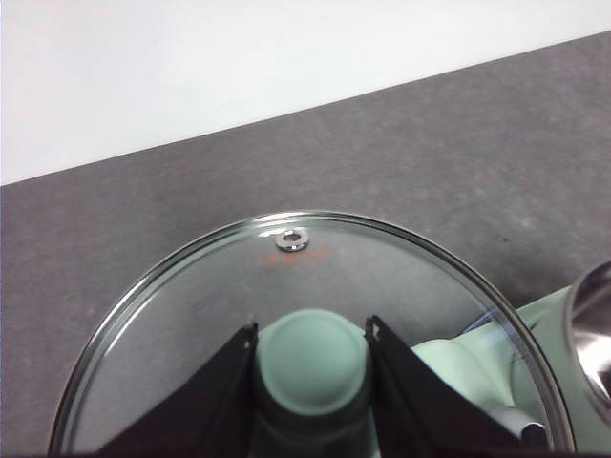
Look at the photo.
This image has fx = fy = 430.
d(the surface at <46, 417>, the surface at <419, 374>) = 14.9 inches
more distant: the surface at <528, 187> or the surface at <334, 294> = The surface at <528, 187>
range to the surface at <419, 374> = 3.5 inches
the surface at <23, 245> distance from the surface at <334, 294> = 16.6 inches
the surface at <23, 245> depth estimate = 17.8 inches
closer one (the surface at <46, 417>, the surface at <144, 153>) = The surface at <46, 417>
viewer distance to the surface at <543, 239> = 19.3 inches
